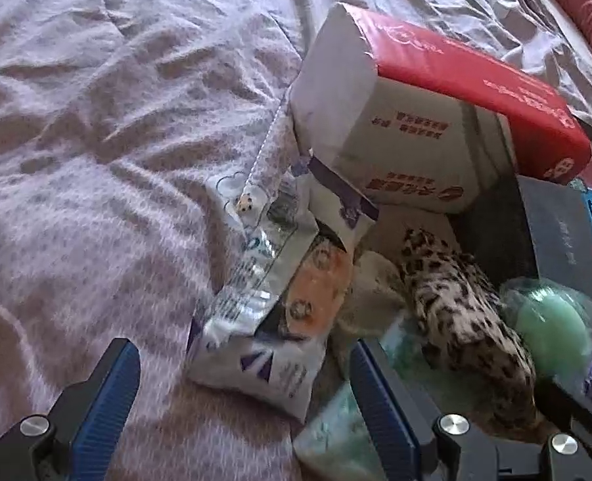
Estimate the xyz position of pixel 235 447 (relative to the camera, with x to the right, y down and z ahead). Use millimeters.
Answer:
(-21, 78, 136)

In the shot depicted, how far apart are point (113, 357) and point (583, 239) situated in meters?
0.25

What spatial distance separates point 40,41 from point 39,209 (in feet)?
0.38

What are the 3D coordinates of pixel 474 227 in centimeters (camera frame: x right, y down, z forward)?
(11.0, -0.8, 23.1)

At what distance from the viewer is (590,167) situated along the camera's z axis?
0.36 m

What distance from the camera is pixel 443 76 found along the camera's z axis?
0.546 feet

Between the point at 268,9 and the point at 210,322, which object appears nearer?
the point at 210,322

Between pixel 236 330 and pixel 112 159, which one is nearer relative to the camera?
pixel 236 330

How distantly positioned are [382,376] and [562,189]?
191 millimetres

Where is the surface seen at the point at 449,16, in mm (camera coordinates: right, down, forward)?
(185, -256, 391)

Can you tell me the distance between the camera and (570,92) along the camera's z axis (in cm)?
44.8

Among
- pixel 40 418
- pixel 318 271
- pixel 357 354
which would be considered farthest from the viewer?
pixel 318 271

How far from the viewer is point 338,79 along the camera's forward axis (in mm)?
179

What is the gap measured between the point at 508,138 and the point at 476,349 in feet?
0.40

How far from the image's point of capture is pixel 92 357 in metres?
0.13

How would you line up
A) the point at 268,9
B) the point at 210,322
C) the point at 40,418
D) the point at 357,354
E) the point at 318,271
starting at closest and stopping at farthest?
the point at 40,418
the point at 357,354
the point at 210,322
the point at 318,271
the point at 268,9

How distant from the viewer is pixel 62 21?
0.635 feet

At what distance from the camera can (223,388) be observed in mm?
144

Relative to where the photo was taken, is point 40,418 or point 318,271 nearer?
point 40,418

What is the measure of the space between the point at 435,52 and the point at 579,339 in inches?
5.88

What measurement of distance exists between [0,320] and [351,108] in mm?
169

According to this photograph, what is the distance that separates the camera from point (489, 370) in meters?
0.12

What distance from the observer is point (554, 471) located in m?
0.06
